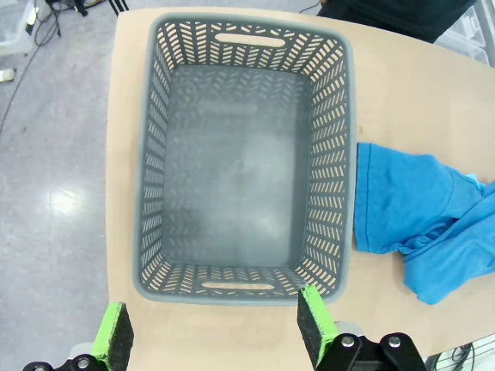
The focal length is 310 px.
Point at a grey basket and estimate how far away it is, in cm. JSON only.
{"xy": [247, 175], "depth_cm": 42.1}
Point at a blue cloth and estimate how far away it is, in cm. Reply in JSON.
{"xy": [429, 212], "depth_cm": 39.1}
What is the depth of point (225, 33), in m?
0.320
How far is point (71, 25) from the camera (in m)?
1.228
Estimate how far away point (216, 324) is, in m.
0.436
